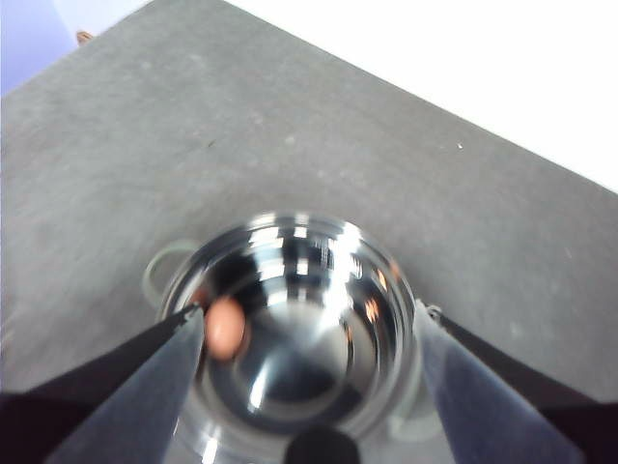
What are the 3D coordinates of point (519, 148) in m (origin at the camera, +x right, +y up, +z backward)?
(0.303, 0.123, -0.654)

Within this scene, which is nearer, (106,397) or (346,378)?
(106,397)

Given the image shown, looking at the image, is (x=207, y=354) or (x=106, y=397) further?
(x=207, y=354)

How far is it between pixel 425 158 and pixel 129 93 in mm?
480

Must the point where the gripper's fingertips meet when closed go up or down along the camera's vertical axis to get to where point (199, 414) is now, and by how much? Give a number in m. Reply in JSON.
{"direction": "down", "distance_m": 0.121}

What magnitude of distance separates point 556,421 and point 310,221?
0.363 meters

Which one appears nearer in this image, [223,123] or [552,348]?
[552,348]

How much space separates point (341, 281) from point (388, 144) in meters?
0.289

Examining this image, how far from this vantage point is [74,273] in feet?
1.806

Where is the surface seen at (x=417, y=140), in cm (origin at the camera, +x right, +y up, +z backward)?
(15.3, 13.7, -66.1)

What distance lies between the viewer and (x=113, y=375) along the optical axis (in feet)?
0.277

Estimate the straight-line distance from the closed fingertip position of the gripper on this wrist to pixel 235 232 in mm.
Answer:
302

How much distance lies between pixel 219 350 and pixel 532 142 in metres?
0.525

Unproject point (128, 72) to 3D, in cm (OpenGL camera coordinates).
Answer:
(-31.3, 26.5, -73.0)

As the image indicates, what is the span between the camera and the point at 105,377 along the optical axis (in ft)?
0.274

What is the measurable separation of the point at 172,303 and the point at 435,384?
0.315 meters

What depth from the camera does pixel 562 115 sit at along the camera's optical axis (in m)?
0.581

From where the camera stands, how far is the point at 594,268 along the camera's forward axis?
0.557 m

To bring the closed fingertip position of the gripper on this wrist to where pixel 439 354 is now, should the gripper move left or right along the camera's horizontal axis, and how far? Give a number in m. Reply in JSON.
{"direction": "right", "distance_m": 0.032}

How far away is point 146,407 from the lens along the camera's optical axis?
9.3 centimetres

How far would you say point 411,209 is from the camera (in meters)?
0.602

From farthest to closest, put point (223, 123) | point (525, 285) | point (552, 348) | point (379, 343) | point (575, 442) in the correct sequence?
1. point (223, 123)
2. point (525, 285)
3. point (552, 348)
4. point (379, 343)
5. point (575, 442)

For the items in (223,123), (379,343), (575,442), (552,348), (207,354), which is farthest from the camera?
(223,123)

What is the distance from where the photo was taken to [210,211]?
59.8 cm

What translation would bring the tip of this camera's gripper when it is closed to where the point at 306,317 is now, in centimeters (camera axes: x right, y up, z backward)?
(-1.1, -7.0, -34.6)

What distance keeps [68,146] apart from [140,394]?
67.2cm

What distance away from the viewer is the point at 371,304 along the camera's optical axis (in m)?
0.436
